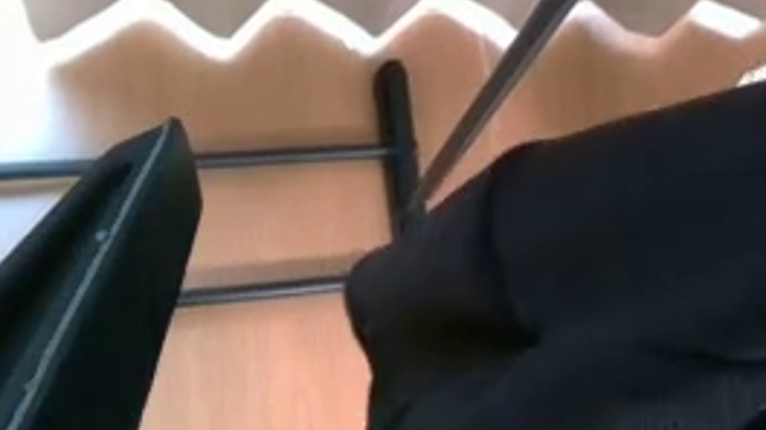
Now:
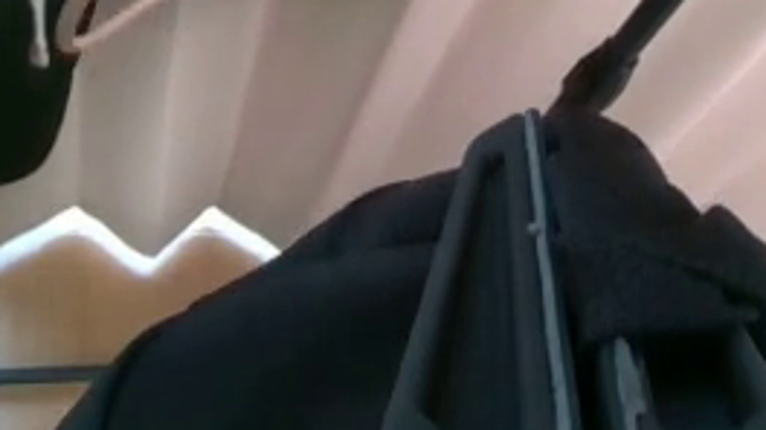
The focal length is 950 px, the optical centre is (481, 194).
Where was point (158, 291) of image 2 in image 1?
[238, 74]
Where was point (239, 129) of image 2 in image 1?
out of view
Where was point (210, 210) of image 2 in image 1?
out of view
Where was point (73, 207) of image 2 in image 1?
out of view
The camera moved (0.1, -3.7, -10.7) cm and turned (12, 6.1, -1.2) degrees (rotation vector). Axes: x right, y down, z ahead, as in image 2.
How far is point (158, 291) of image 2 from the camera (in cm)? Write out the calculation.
In image 1: (238, 74)
Lens distortion: small
Corrected for the turn = (238, 74) rotated by (-12, -6.1, 1.2) degrees = (129, 267)
Parallax in x = 129 - 158 = -29 px
Pixels from centre = 129 - 481 = -352 px
Depth = (focal length × move right - pixels from centre × move ahead) / parallax = (950 × 0.1 - (-352) × (-10.7)) / (-29) = (95 - 3766.4) / (-29) = -3671.4 / (-29) = 126.6 cm
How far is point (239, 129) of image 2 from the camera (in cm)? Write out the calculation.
In image 1: out of view, so can't triangulate
Depth by eye ≈ 111.9 cm
